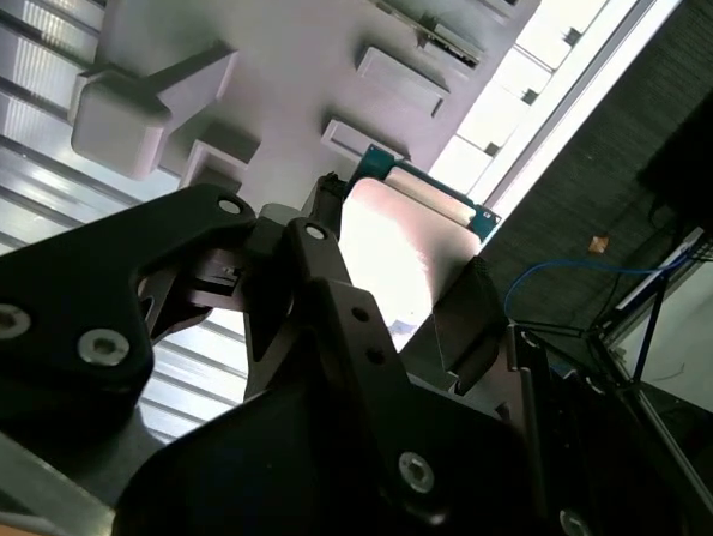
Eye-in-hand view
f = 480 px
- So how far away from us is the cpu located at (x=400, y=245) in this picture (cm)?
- 14.5 cm
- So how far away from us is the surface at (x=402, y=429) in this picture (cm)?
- 6.8 cm
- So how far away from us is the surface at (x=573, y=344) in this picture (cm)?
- 135.3 cm
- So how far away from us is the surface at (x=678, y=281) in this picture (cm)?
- 118.0 cm
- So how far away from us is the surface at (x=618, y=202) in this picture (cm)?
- 120.8 cm
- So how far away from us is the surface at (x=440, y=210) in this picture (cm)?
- 14.9 cm
